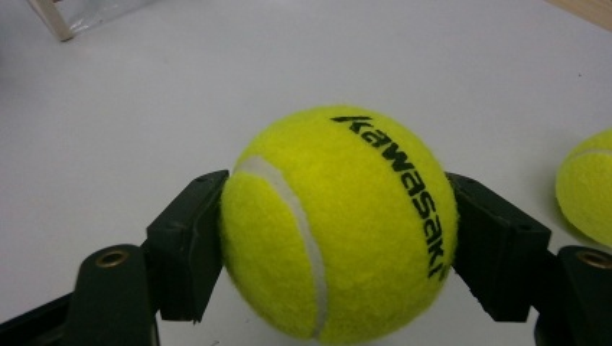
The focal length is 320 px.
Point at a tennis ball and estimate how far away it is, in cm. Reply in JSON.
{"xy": [338, 208], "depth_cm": 5.3}
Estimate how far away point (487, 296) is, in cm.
7.0
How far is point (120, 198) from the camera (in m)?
0.187
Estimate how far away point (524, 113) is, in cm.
22.0
